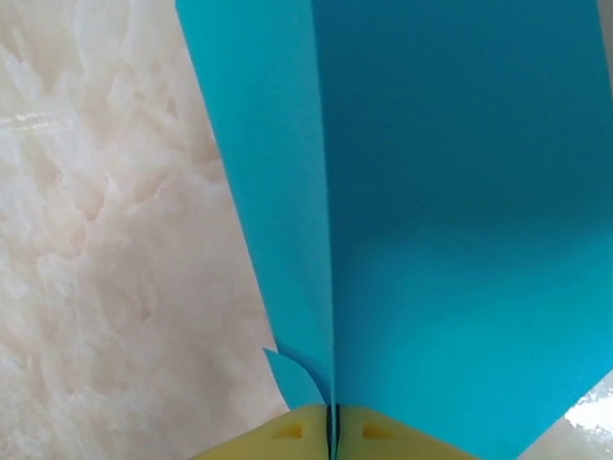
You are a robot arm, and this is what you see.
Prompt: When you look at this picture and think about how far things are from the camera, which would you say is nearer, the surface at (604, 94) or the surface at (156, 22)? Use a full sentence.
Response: Of the surface at (604, 94) and the surface at (156, 22), the camera is closer to the surface at (604, 94).

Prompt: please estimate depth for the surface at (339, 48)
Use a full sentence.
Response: Looking through the camera, the surface at (339, 48) is about 11.6 cm away.

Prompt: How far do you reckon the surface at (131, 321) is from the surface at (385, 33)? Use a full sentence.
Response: The segment joining the surface at (131, 321) and the surface at (385, 33) has a length of 16.2 cm.

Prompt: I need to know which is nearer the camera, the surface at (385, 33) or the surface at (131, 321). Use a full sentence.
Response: Between the surface at (385, 33) and the surface at (131, 321), the one more in the foreground is the surface at (385, 33).

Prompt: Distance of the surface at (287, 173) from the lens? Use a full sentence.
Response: The camera sees the surface at (287, 173) at a depth of 13.4 cm.

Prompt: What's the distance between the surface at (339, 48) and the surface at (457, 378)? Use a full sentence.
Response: Between the surface at (339, 48) and the surface at (457, 378), the distance is 8.5 cm.

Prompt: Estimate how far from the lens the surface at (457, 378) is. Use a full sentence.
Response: From where the picture was taken, the surface at (457, 378) is about 12.7 cm away.

